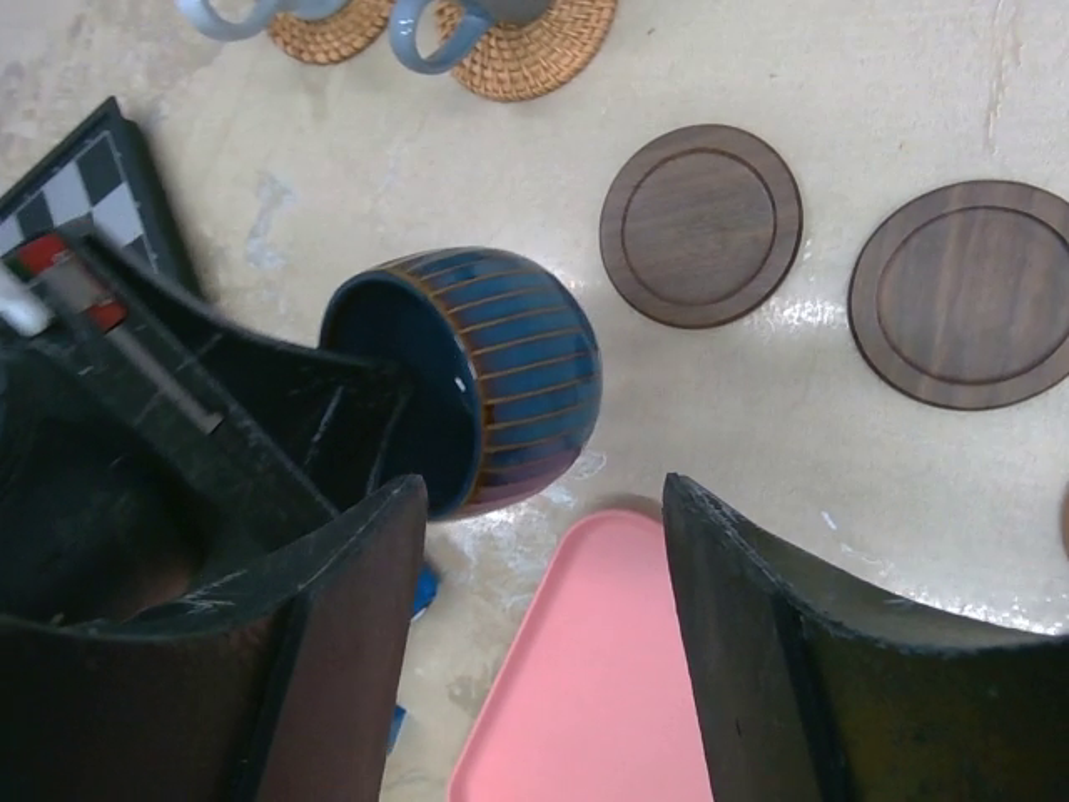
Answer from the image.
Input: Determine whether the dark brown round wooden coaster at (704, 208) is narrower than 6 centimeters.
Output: no
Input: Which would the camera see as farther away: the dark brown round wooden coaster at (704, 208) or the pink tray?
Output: pink tray
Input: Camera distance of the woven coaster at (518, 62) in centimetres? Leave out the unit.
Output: 31.9
